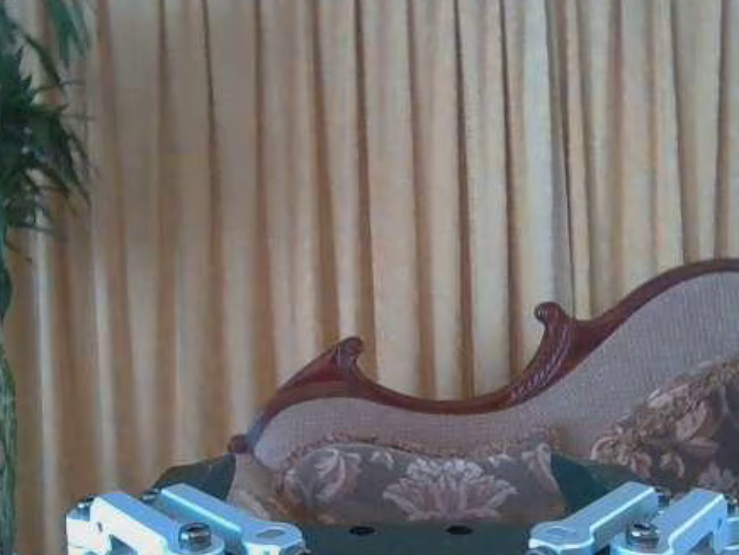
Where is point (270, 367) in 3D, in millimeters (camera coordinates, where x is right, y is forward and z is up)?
(-346, 2332, -319)

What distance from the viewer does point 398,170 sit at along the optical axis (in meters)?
2.35

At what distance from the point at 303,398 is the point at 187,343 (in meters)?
0.71

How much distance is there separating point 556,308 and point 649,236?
31.31 inches

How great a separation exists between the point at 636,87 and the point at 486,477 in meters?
1.60

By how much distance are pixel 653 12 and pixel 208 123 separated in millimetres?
1630

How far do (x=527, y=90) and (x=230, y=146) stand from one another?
1046 mm

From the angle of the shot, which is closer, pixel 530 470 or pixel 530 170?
pixel 530 470

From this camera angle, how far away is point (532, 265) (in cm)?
232.6

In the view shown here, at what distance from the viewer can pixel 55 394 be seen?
2.23m

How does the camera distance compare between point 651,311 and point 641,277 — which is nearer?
point 651,311

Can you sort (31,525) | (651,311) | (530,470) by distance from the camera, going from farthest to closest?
(31,525), (651,311), (530,470)

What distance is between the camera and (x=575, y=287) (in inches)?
93.88

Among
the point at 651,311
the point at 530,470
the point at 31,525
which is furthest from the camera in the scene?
the point at 31,525

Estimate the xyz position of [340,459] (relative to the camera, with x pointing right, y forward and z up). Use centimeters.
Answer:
(-6.7, 153.1, -42.4)

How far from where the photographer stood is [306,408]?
176.3 cm

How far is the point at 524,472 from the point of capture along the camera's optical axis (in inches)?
62.89

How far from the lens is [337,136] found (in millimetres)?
2342

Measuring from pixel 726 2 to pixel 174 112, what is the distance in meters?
2.01

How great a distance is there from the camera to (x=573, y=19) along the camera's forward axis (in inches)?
94.67

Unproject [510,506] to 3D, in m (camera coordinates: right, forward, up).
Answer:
(0.331, 1.536, -0.538)

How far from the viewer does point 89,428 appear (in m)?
2.26
